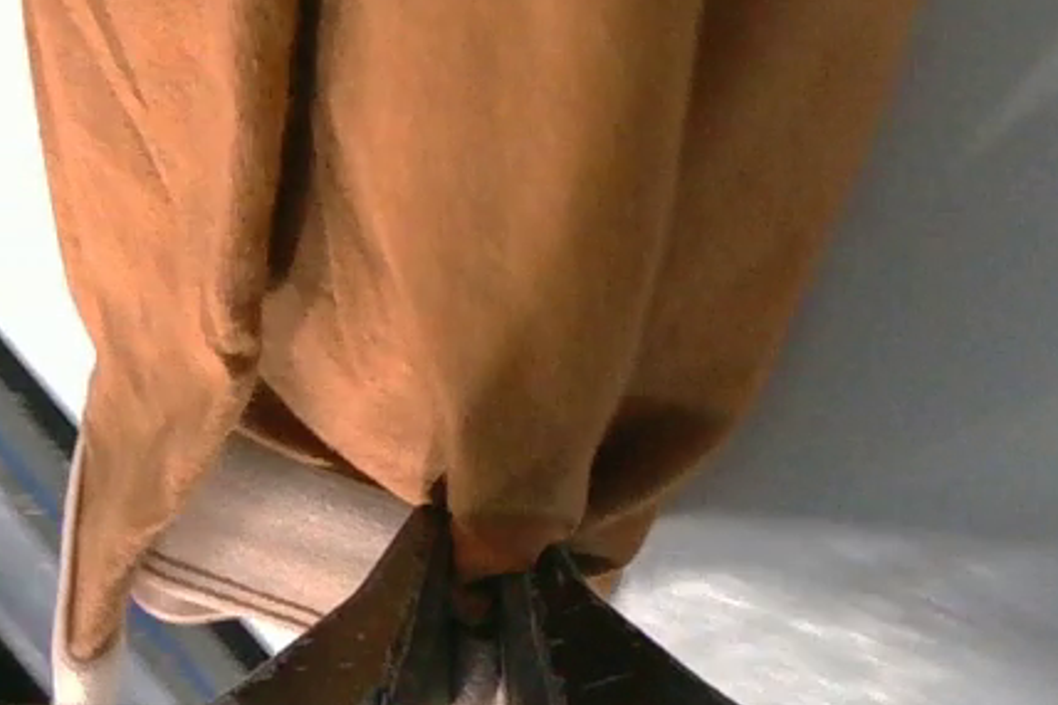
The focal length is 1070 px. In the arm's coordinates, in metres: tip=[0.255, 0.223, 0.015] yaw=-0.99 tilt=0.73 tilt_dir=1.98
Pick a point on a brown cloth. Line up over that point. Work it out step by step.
Brown cloth: at (468, 48)
Spot straight below the gripper: (498, 503)
Error right in the image: about 0.007 m, after correcting for the viewing angle (in raw pixels, the point is left of the landing spot)
Error up in the image: about 0.076 m
Image right, in the arm's axes = (cos(yaw), sin(yaw)) = (cos(-0.99), sin(-0.99)) = (0.549, -0.836)
Image up, in the arm's axes = (-sin(yaw), cos(yaw)) = (0.836, 0.549)
Move = error right * image right + error up * image up = 0.007 * (0.549, -0.836) + 0.076 * (0.836, 0.549) = (0.067, 0.036) m
Goal = tip + move = (0.255, 0.223) + (0.067, 0.036) = (0.322, 0.259) m
Distance to move = sqrt(0.067^2 + 0.036^2) = 0.076 m
Lined up already (within 0.02 m)? 0.076 >= 0.02, so no
